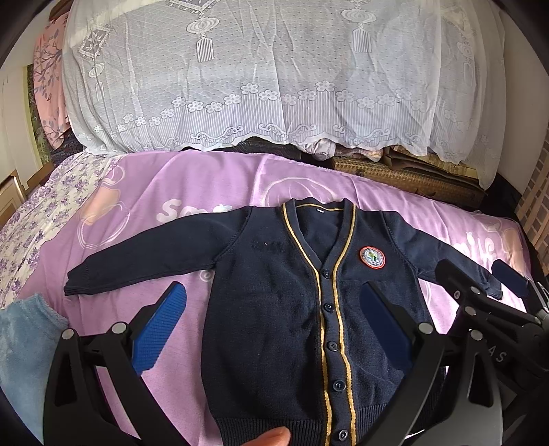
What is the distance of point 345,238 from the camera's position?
0.377 m

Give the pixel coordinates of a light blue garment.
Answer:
(24, 343)

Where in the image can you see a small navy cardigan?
(275, 309)

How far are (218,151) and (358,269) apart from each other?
53.9 cm

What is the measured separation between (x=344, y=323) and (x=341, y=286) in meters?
0.069

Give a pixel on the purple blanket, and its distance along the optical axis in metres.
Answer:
[192, 192], 0.473 metres

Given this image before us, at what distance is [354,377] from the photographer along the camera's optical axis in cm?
19.3

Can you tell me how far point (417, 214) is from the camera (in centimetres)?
42.3

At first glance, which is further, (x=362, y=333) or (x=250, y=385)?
(x=362, y=333)

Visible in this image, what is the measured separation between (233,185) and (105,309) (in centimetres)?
38.8

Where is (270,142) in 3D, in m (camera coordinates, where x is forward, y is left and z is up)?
(0.637, 0.009, 0.266)

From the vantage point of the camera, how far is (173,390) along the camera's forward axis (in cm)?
17.4

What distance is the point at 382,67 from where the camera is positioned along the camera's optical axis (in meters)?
0.397

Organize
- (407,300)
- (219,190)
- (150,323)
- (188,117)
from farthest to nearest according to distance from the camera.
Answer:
(188,117) > (219,190) > (407,300) > (150,323)

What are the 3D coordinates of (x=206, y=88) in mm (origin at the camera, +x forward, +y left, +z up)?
(516, 201, 416)

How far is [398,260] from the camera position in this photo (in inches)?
13.76

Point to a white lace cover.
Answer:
(275,75)

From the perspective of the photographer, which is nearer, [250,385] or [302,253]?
[250,385]

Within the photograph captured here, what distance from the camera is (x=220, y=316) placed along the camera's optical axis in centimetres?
25.4

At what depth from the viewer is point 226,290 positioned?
0.941 ft

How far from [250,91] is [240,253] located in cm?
47.6
